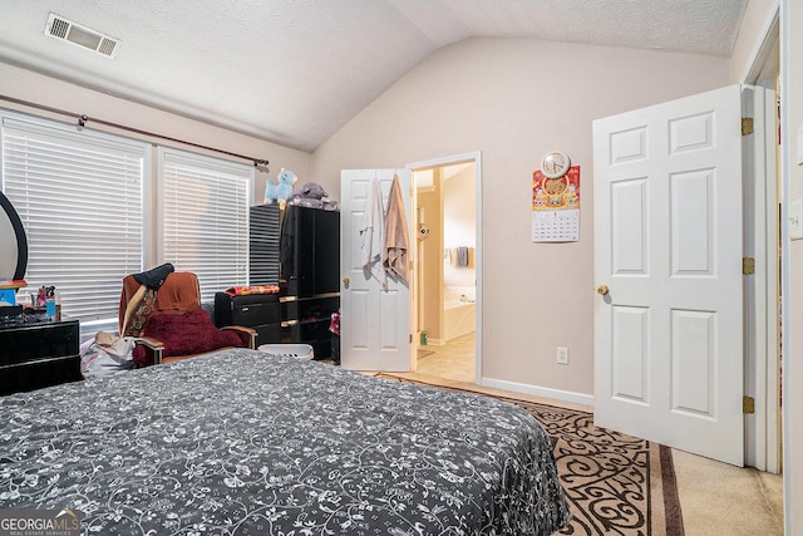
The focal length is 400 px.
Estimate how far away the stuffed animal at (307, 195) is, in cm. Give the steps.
Endpoints: (292, 195), (328, 195)
Physical size: about 36.5 cm
Size in the image = 328 - 292 = 36 px
Depth = focal length * physical size / size in the image = 400 * 36.5 / 36 = 405.6 cm
